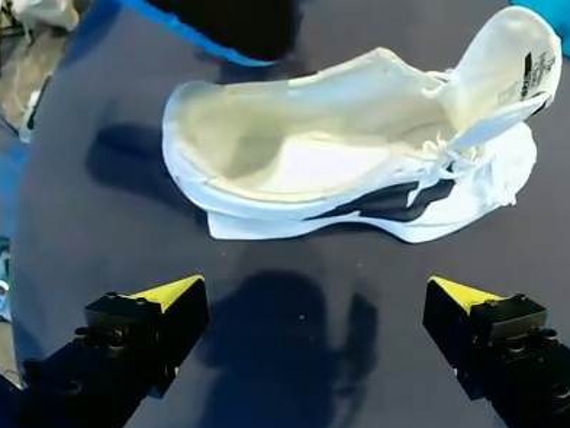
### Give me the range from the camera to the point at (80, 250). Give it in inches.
Depth: 9.1 inches.

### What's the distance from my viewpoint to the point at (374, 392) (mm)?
That's 210 millimeters.

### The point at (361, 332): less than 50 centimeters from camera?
Yes

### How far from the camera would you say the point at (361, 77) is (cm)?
About 15.1 centimeters from the camera.

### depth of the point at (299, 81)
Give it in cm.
Around 15.9 centimeters.

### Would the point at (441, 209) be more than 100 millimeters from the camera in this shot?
Yes

